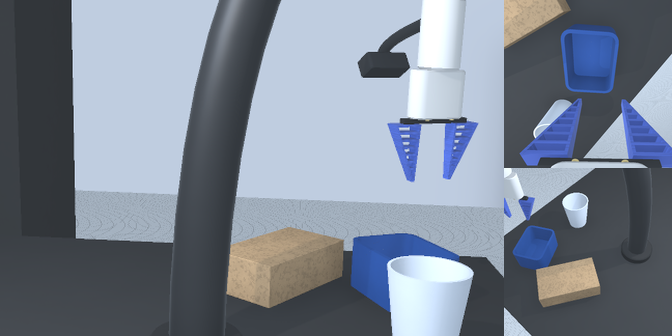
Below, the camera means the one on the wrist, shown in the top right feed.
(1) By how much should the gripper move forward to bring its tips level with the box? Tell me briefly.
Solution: 9 centimetres.
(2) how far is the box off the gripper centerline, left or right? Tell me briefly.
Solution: Should be 14 centimetres left.
